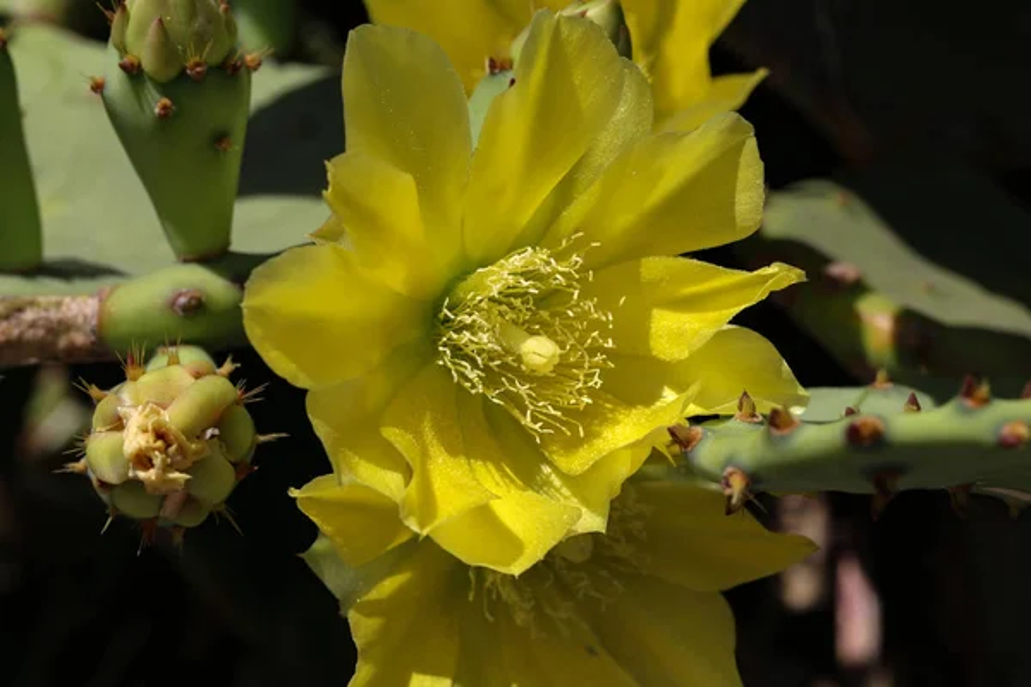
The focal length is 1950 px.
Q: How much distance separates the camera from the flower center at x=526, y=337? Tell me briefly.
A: Maybe 29.4 cm.
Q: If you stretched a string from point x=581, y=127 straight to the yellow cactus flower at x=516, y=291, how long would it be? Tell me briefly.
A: ~3.0 cm
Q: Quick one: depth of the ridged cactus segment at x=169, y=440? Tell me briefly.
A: Estimated at 26.0 cm.
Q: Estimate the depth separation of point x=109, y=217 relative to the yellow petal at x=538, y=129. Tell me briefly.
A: 6.9 cm more distance.
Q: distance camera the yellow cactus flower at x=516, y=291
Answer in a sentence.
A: The camera is 29.9 cm from the yellow cactus flower at x=516, y=291.
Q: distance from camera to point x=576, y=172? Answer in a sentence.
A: The depth is 29.1 cm.
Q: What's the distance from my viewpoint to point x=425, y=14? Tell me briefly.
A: Around 32.5 cm.
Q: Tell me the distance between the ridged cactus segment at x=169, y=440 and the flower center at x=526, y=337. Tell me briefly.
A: Around 6.1 cm, point to point.
